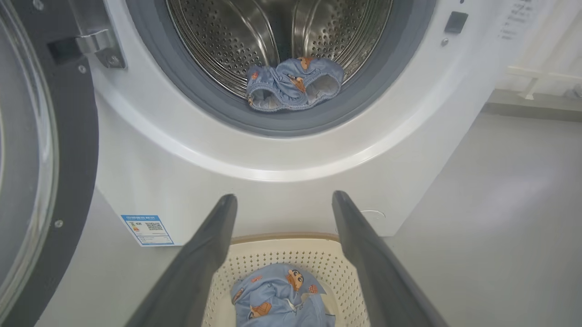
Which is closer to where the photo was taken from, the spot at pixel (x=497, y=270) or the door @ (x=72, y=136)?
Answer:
the door @ (x=72, y=136)
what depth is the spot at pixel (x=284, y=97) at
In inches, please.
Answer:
13.7 in
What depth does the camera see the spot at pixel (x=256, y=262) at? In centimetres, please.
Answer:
40.9 cm
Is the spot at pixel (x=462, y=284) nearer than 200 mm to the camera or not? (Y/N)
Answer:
N
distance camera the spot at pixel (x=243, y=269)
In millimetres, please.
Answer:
409 mm
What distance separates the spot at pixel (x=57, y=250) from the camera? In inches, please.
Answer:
7.3 in
